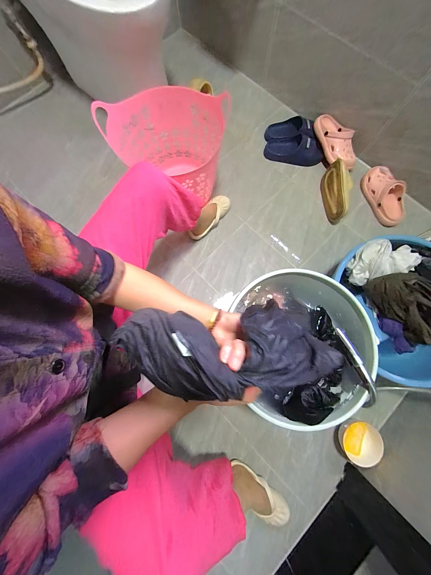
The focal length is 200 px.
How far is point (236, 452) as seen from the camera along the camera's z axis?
71.1cm

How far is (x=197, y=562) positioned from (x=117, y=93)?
1722 millimetres

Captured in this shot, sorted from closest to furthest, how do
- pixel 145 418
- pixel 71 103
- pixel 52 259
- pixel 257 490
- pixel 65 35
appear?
pixel 52 259
pixel 145 418
pixel 257 490
pixel 65 35
pixel 71 103

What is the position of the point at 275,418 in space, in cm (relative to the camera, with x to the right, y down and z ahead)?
(12.7, 27.7, 42.4)

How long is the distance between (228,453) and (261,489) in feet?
0.437

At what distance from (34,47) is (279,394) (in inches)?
69.21

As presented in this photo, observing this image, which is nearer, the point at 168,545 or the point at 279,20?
the point at 168,545

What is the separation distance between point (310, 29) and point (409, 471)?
5.208 feet

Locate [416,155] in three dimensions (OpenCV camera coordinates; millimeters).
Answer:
(830, -543, 824)

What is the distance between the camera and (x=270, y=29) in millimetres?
898

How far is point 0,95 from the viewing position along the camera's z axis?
3.289ft

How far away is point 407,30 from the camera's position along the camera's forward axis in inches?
25.57

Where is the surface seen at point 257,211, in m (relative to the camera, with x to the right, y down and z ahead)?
(0.188, -0.343, 0.904)

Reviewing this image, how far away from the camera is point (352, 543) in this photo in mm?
636

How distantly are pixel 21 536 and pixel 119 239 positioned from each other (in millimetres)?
417

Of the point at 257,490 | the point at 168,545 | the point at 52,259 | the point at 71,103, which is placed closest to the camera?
the point at 52,259

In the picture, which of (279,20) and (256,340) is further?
(279,20)

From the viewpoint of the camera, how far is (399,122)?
0.791m

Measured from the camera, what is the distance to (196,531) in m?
0.376

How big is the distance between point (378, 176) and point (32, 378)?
1.296 meters

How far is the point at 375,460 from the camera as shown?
63.0cm

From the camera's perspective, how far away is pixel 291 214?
0.911 m

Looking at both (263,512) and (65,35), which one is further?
(65,35)
